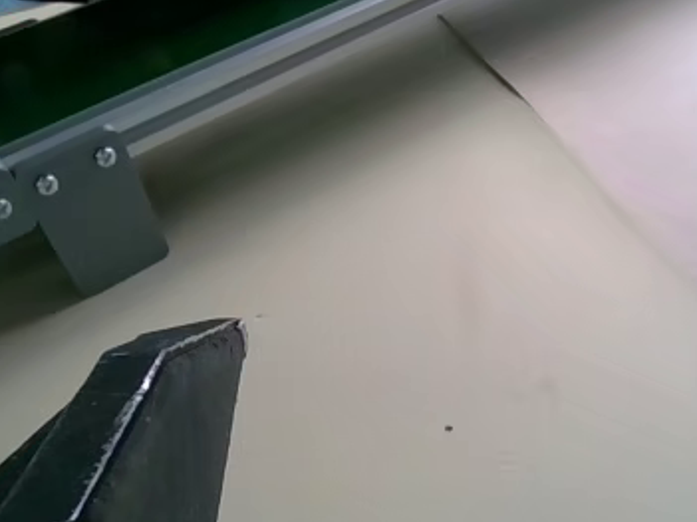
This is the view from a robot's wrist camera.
Query: Can you see whether the surface at [511, 288] or the surface at [461, 459] is farther from the camera?
Result: The surface at [511, 288]
Query: How far away from the viewer does the surface at [30, 185] sit?
Result: About 27 cm
Query: please estimate depth for the surface at [66, 133]
Result: About 27 cm
Query: Tell me the distance between the surface at [612, 386] and the surface at [519, 56].
Result: About 22 cm
Query: Which of these two is further from the camera: the surface at [668, 312], the surface at [519, 56]?
Result: The surface at [519, 56]
Query: I need the actual distance from the surface at [511, 288] to the surface at [66, 133], not the on-screen one.
Result: About 17 cm
